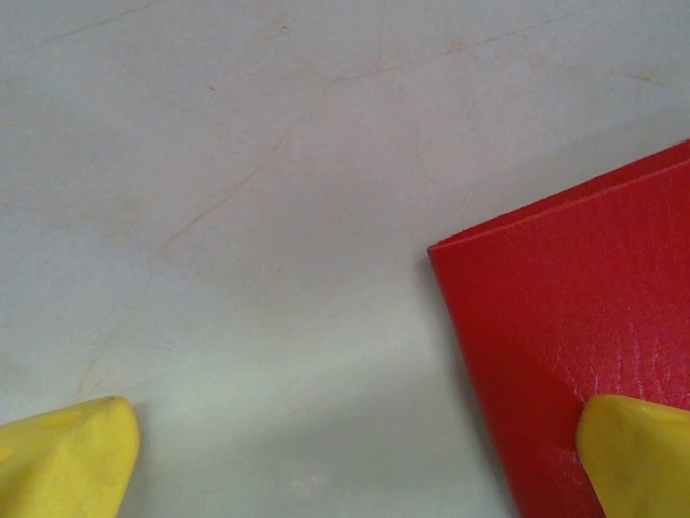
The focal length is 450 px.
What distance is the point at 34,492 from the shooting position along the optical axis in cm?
6.7

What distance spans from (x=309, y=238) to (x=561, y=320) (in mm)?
57

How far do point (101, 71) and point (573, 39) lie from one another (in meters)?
0.10

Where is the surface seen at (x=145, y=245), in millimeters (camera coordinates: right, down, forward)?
(-44, -3, 98)

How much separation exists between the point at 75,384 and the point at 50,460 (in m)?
0.03

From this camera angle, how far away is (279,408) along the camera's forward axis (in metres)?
0.10

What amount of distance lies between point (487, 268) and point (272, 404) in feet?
0.19

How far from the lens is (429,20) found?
0.10 meters

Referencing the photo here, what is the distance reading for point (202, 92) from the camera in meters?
0.10

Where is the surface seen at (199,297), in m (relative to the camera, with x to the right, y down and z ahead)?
(-0.032, 0.009, 0.099)

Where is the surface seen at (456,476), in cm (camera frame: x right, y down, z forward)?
(2.6, 5.2, 10.5)

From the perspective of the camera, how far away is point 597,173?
0.10m

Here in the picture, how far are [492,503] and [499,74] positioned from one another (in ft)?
0.33

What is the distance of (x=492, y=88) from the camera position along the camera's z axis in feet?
0.32

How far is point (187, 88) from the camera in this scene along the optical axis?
0.10 meters

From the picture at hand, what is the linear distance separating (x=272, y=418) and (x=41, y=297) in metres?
0.06

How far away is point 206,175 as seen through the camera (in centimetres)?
9.7

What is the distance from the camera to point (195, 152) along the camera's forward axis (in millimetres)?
97
